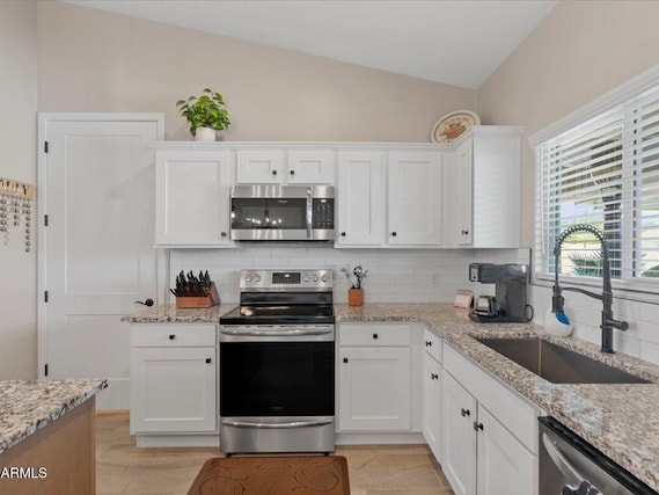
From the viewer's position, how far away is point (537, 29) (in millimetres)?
2283

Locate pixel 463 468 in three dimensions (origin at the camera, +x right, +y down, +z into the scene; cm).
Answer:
(64, 105, 180)

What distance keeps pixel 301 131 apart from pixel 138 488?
2.71 m

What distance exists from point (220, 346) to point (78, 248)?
165cm

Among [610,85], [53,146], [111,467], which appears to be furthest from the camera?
[53,146]

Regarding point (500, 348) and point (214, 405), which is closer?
point (500, 348)

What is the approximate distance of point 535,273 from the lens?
2338mm

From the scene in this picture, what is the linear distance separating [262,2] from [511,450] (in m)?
2.95

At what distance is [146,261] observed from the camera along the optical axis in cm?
319

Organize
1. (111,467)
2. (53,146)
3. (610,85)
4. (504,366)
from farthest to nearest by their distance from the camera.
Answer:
(53,146) > (111,467) > (610,85) > (504,366)

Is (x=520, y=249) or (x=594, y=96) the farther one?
(x=520, y=249)

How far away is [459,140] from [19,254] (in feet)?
11.4

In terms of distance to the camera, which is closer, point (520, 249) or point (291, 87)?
point (520, 249)

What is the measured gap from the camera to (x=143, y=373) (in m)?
2.53

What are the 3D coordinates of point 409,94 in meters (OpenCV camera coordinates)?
(0.68, -1.30, 3.23)

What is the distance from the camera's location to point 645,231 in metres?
1.55

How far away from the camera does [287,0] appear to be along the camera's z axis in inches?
100

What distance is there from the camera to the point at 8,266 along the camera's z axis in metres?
2.91

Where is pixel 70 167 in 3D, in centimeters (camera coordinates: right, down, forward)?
(-215, -66, 320)

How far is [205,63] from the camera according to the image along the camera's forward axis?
3222mm

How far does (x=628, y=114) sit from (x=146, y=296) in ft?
11.0

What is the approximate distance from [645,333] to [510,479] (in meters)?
0.79

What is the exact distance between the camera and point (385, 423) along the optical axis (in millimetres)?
2561
